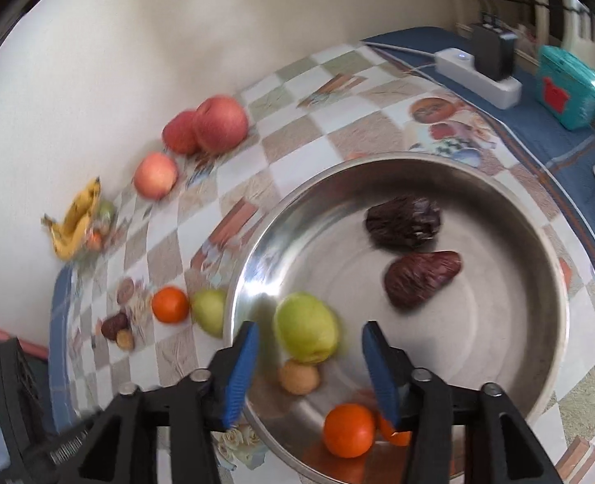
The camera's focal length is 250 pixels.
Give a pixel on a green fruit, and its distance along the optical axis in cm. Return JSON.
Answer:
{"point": [305, 328], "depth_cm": 14}
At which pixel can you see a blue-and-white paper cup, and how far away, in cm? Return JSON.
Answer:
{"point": null, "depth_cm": null}
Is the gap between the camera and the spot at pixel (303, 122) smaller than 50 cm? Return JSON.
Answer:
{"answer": true}
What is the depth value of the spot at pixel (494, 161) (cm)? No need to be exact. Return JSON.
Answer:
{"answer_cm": 16}
